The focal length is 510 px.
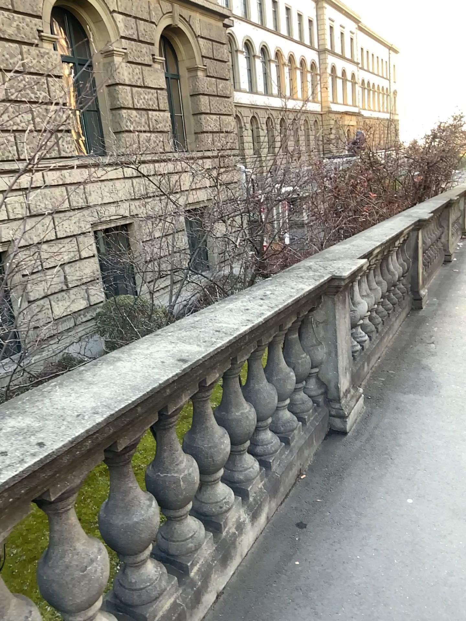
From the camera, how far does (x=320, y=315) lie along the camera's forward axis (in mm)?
3217

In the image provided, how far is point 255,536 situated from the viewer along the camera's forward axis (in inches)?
91.7

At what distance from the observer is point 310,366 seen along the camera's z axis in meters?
3.15

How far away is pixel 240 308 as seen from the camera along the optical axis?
226 cm

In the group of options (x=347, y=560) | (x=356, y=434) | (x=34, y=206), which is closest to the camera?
(x=34, y=206)

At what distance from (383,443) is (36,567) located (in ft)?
7.19

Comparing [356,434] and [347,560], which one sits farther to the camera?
[356,434]

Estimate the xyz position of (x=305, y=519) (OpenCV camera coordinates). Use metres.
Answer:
(0.35, 1.03, 2.45)

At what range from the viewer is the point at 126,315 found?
2.78 meters

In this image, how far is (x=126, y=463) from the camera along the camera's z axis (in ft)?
5.35

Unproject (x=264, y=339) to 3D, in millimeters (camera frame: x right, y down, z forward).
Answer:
(158, 174, 2484)

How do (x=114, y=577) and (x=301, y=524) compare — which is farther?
(x=301, y=524)

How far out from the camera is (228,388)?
7.31 ft

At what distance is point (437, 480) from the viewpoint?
2697mm

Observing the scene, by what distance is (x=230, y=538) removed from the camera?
2.17 m

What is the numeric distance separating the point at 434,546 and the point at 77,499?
155cm

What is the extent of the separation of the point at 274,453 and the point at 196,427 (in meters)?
0.70

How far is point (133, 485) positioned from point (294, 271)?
1.65m

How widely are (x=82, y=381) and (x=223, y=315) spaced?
2.59ft

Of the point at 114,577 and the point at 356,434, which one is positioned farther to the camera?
the point at 356,434

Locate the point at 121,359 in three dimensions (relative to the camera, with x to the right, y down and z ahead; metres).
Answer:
(-0.36, 0.18, 1.66)

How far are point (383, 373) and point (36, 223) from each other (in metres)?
3.06

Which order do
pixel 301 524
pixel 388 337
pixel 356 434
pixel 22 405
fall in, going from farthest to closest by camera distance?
pixel 388 337, pixel 356 434, pixel 301 524, pixel 22 405
